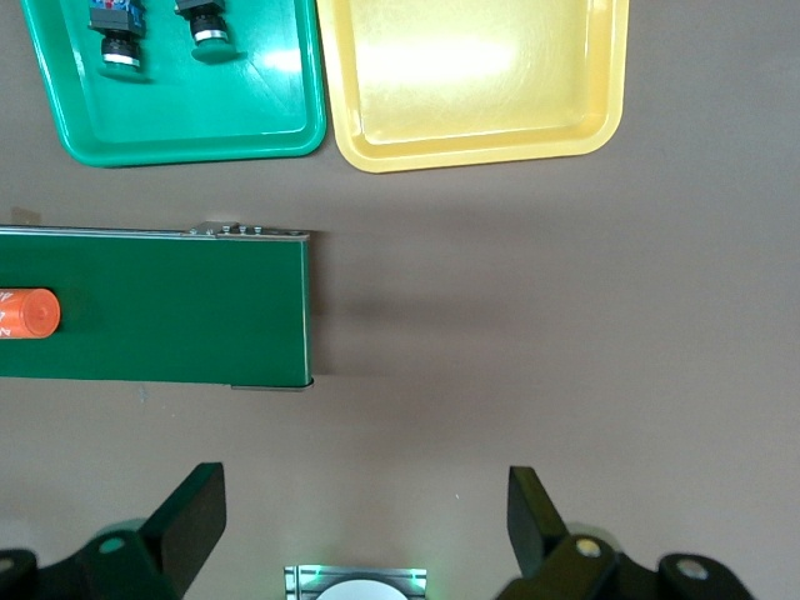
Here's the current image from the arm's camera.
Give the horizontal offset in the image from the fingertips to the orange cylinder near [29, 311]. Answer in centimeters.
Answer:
left: 32.0 cm
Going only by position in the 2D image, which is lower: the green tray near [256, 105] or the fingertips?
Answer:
the fingertips
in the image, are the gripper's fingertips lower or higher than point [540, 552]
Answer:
higher
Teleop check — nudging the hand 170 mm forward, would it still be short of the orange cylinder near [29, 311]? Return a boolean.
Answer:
true
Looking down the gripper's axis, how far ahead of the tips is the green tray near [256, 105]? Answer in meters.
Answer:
0.327 m
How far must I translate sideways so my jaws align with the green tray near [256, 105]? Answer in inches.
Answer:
left: 5.0 in
